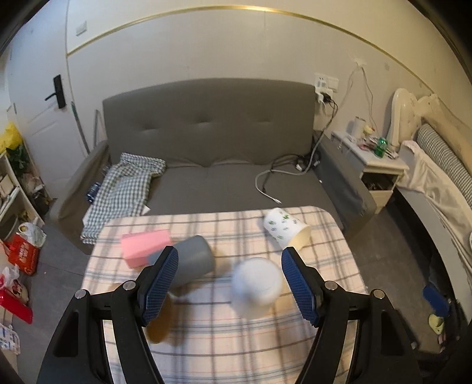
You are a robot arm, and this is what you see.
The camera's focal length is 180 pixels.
<question>Which side should I shove the pink box at 136,245 from, right or left, so it slides out of the frame across the closer side edge?</question>
<answer>Right.</answer>
<question>With the least rotation, the arm should get the pink box at 136,245 off the edge of the image. Should the camera yaw right or left?</question>
<answer>Right.</answer>
<question>Which side border of the image, left or right, has more space between it and the plaid cloth at 121,196?</question>
<answer>Right.</answer>
